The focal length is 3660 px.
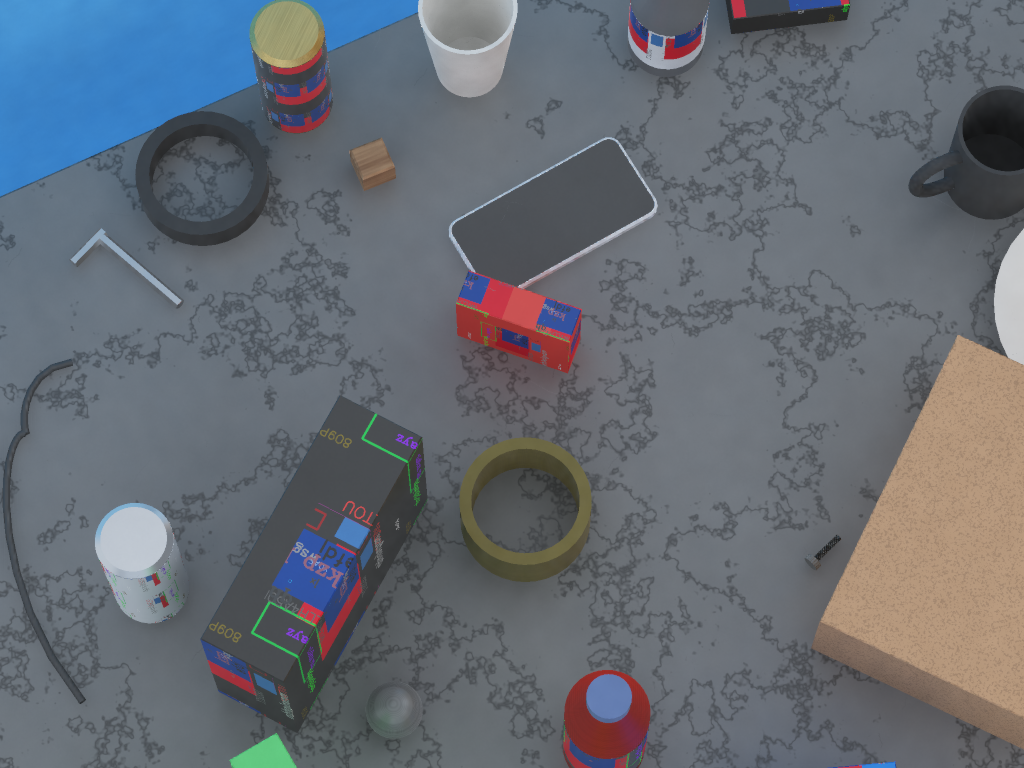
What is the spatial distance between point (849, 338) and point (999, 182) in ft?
0.52

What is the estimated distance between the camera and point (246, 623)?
7.954ft

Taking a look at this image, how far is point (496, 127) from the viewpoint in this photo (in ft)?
8.86

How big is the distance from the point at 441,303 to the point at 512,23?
0.21 metres

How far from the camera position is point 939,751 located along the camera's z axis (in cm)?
255.9

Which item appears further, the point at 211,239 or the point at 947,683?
the point at 211,239

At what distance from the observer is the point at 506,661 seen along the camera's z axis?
2.58 meters

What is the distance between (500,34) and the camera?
105.65 inches

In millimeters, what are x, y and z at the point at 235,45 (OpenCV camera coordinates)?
(-228, -279, 3021)

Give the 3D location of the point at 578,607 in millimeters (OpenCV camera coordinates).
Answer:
(47, 158, 2591)

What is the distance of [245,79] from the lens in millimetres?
3095

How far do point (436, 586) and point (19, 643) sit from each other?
297 millimetres

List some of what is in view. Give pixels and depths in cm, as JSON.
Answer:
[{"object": "block", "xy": [372, 164], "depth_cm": 266.4}, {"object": "bolt", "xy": [821, 553], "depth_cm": 259.4}]

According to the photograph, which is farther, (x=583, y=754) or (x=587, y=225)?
(x=587, y=225)

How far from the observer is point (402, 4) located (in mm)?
3102

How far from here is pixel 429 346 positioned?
8.692 feet

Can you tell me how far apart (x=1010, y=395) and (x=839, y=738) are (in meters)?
0.27
